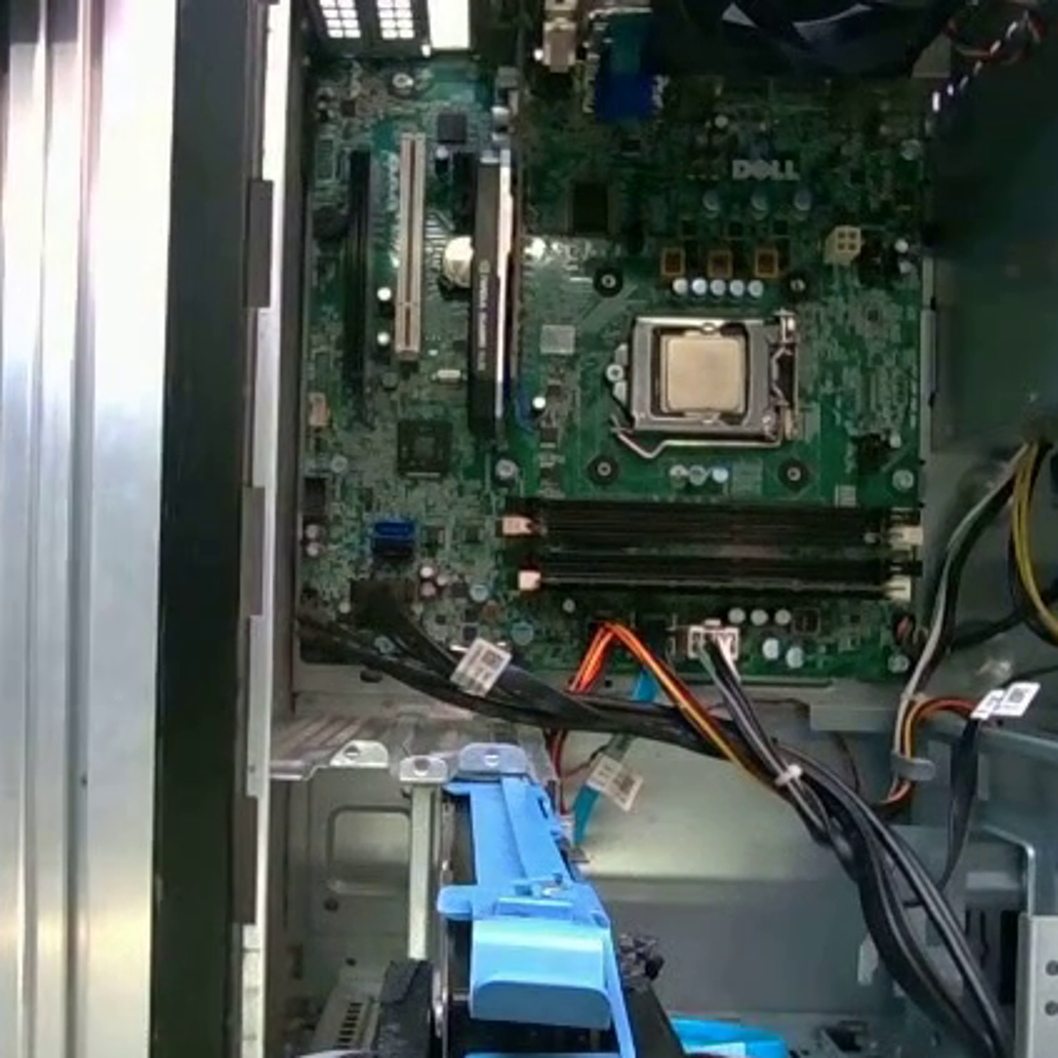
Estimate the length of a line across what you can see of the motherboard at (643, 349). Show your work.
True span ~ 24.4 cm
Edges: (306, 338), (921, 359)
Apparent span = sqrt((921 - 306)**2 + (359 - 338)**2) = 615 px
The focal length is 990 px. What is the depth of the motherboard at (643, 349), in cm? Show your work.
Distance = focal length * true span / apparent span = 990 * 24.4 / 615 = 39.3 cm
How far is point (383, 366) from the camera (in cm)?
39.2
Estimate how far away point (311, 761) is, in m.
0.269
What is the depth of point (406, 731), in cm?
33.2
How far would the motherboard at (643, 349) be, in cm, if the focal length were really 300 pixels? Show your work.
Distance = focal length * true span / apparent span = 300 * 24.4 / 615 = 11.9 cm
